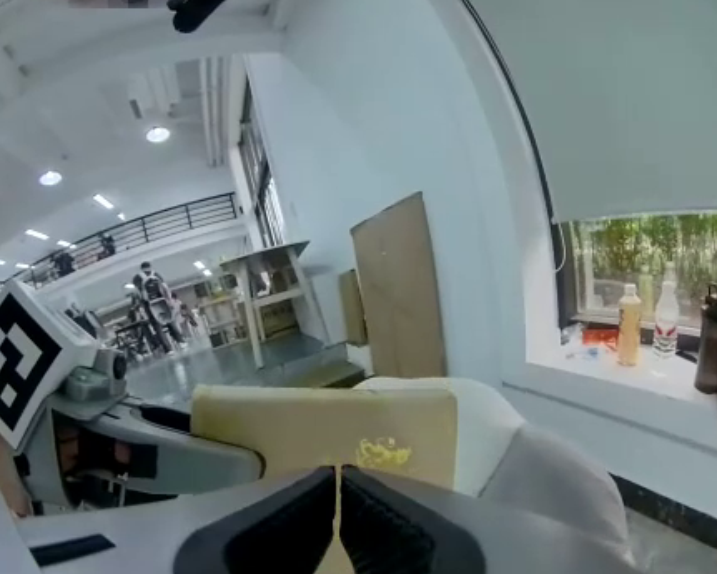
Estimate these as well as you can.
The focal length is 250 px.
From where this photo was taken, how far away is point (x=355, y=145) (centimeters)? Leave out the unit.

129.5

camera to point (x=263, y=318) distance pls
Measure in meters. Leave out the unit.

2.542

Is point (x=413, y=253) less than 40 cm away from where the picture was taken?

nope

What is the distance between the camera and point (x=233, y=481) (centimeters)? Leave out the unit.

10.4

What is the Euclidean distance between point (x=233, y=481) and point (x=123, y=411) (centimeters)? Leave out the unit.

7.9

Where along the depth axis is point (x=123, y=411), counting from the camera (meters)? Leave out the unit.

0.099

